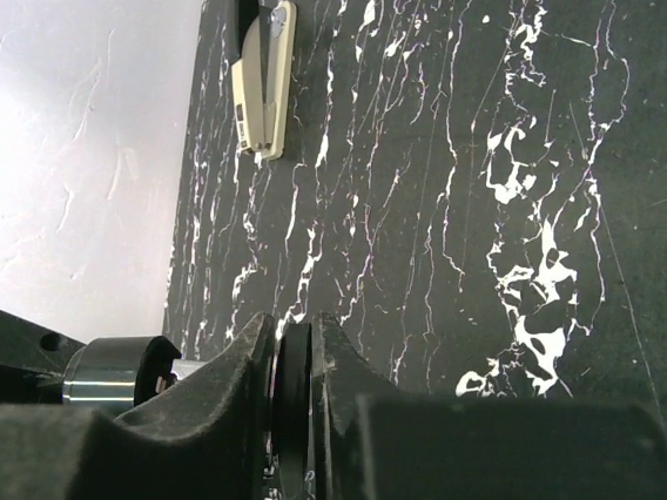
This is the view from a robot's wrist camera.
The distance from the camera to the surface at (x=339, y=362) is 101 mm.
In this photo, of the surface at (x=451, y=383) and the surface at (x=120, y=19), the one closer to the camera is the surface at (x=451, y=383).
The camera's distance to the surface at (x=189, y=168) comes out to 710 mm.
The surface at (x=99, y=191) and the surface at (x=611, y=71) differ in depth, and the closer of them is the surface at (x=611, y=71).
